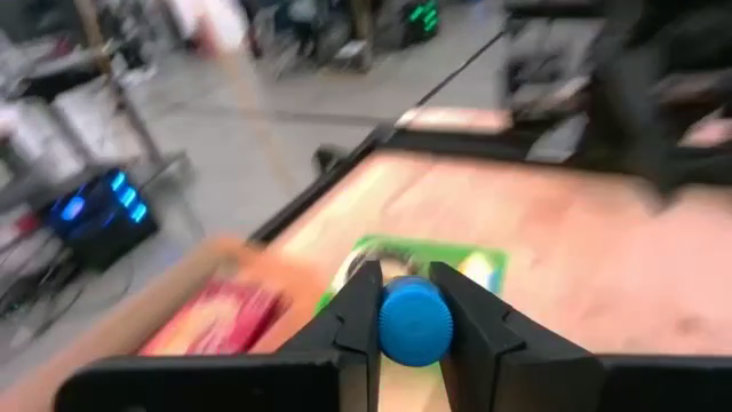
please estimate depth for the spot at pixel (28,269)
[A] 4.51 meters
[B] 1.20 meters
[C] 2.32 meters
[C] 2.32 meters
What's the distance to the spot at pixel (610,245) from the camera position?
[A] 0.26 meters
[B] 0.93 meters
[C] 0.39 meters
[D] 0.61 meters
[C] 0.39 meters
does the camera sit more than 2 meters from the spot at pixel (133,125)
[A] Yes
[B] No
[A] Yes
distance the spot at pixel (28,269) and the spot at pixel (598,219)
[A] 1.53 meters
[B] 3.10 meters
[B] 3.10 meters
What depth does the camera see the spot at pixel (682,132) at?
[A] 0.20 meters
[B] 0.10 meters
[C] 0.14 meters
[A] 0.20 meters
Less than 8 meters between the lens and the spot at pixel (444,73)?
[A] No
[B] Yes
[B] Yes
